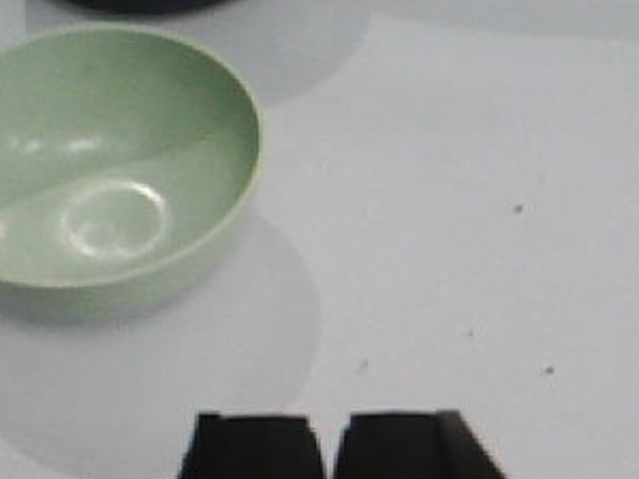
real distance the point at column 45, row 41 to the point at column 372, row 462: 36 centimetres.
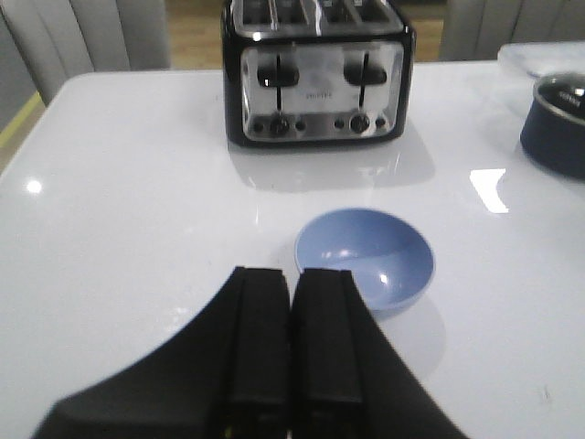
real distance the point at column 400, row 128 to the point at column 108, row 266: 43 centimetres.
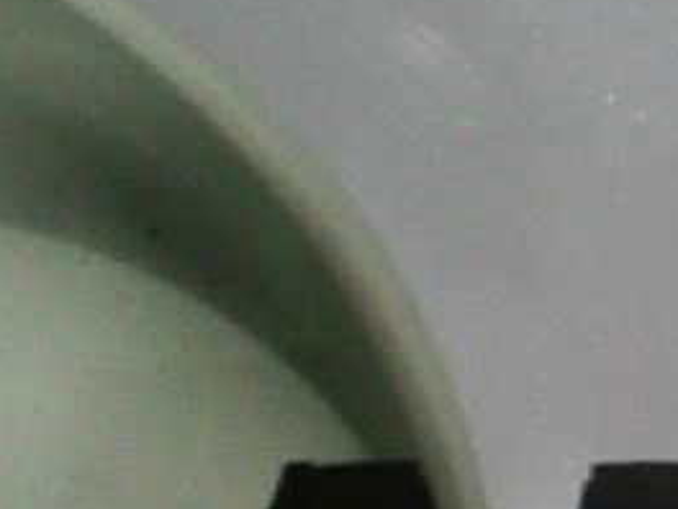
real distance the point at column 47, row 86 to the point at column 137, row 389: 4 centimetres.
